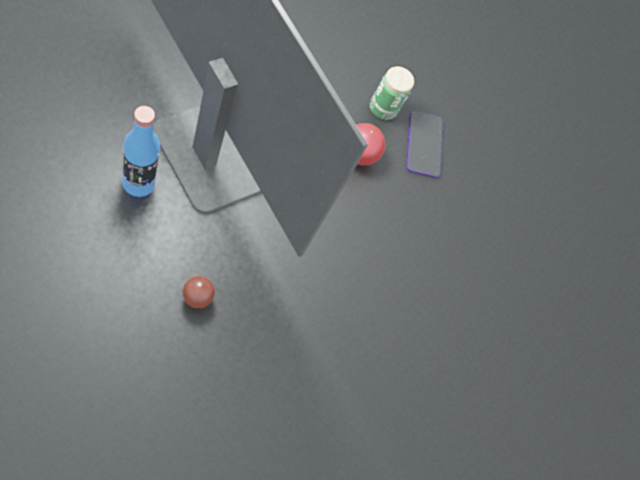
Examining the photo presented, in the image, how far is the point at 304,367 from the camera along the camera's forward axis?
1349mm

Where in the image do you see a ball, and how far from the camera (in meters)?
[198,292], 1.299 meters

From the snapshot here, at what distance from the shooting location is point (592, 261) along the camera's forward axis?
1.609m

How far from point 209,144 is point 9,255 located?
397 millimetres

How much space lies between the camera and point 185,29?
52.54 inches

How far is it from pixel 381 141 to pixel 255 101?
15.32 inches

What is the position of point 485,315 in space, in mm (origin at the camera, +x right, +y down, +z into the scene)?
(328, 149, 1488)

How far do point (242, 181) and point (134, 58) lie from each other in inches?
13.65

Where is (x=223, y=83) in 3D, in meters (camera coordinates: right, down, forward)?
(-0.156, -0.253, 1.217)

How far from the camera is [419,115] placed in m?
1.643

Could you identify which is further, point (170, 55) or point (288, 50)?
point (170, 55)

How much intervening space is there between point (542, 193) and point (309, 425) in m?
0.745

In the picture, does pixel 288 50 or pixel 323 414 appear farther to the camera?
pixel 323 414

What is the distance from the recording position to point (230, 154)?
1480 millimetres

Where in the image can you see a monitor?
(258,116)

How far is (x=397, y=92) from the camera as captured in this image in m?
1.534

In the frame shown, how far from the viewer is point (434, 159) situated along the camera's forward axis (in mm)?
1604

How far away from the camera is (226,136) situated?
4.902ft

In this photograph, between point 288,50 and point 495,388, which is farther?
point 495,388
